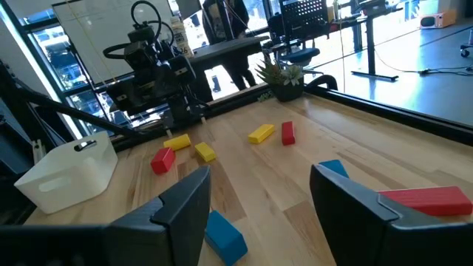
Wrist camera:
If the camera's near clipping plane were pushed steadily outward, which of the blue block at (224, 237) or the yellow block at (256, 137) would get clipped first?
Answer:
The blue block.
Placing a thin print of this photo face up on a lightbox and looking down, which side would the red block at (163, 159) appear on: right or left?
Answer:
Left.
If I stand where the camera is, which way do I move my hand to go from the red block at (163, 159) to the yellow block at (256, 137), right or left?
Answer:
Right.
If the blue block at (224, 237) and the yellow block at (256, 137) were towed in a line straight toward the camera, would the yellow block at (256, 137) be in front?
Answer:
No.
